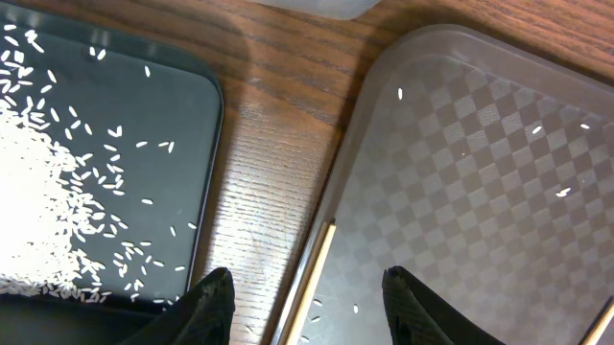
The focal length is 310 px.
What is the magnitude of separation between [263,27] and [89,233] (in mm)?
167

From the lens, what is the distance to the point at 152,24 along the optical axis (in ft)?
0.57

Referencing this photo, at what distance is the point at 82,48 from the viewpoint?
0.557ft

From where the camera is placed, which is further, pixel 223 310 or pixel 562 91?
pixel 562 91

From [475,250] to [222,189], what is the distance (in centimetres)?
18.3

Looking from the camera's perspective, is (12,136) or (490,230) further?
(490,230)

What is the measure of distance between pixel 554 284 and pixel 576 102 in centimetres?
13.7

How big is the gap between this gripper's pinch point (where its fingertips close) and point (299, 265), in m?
0.12

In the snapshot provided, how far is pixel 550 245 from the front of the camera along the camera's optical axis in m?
0.23

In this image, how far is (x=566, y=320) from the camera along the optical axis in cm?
24.5

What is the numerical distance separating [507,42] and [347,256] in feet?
0.56

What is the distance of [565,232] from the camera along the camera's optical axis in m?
0.23

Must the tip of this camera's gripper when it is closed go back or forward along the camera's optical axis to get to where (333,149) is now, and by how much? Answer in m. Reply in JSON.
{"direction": "forward", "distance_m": 0.104}

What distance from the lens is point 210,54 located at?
0.18 m

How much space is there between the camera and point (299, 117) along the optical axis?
192 millimetres

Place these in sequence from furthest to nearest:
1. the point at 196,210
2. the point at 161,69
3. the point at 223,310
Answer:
the point at 196,210 → the point at 161,69 → the point at 223,310

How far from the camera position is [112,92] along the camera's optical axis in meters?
0.18

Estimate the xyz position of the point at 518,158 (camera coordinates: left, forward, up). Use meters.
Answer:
(-0.141, 0.208, 0.010)

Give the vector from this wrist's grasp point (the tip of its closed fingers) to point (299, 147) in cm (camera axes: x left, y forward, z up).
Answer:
(0.5, 10.2, 5.0)

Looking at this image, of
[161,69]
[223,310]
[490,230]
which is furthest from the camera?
[490,230]

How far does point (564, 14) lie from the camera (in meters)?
0.19

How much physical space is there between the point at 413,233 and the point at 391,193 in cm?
3.4

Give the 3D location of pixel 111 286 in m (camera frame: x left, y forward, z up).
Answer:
(0.132, 0.206, -0.076)

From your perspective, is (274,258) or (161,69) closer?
(161,69)

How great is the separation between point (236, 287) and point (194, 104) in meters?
0.13

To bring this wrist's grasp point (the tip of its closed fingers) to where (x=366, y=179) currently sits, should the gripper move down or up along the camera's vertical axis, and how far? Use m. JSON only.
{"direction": "up", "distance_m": 0.029}

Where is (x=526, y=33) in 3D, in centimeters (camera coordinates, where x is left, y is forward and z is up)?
(-13.4, 19.1, 8.7)
